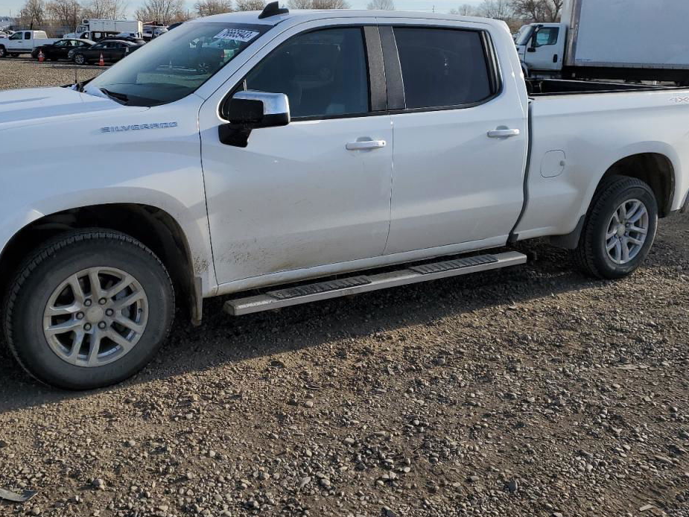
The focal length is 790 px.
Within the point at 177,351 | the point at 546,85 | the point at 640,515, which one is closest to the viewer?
the point at 640,515

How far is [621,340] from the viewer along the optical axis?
5.08 metres

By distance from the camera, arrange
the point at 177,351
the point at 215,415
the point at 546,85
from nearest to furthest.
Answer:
the point at 215,415, the point at 177,351, the point at 546,85

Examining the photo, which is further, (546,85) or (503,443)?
(546,85)

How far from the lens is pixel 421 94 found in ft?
16.1

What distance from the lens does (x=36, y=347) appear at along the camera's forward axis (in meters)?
3.82

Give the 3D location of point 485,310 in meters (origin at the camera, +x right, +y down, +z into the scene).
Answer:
(0.97, 0.36, 5.57)

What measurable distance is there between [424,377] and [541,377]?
2.14 feet

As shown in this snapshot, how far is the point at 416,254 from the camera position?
5126 millimetres

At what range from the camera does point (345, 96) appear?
4625mm

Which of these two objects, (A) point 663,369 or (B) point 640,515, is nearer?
(B) point 640,515

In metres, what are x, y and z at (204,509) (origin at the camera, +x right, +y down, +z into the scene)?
(-0.56, 1.00, 3.15)

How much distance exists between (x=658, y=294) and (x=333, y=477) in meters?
3.54

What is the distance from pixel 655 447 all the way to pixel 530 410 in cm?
59

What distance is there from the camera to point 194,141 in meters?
4.07

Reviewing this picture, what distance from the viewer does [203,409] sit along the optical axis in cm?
398

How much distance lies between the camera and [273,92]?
4292mm

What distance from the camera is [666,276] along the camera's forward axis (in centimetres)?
643

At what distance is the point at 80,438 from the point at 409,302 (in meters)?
2.69

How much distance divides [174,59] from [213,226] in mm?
1154

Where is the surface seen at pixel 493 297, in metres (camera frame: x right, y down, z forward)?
(1.08, 0.28, 5.85)

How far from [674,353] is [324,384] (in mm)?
2178
